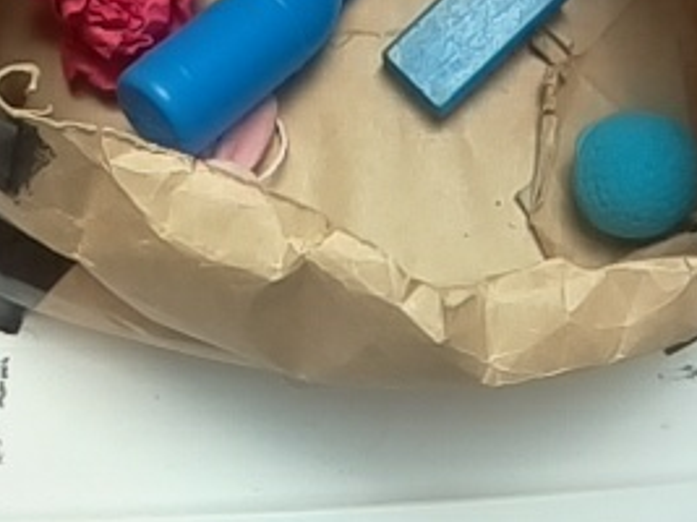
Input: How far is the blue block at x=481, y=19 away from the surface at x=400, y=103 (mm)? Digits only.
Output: 37
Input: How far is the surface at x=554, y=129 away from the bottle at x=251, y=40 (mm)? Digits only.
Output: 107
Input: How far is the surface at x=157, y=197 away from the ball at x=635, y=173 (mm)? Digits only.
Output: 159
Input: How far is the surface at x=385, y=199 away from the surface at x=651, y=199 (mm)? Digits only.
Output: 84
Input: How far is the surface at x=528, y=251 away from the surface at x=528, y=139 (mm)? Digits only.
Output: 39
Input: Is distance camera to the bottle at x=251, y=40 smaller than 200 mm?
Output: No
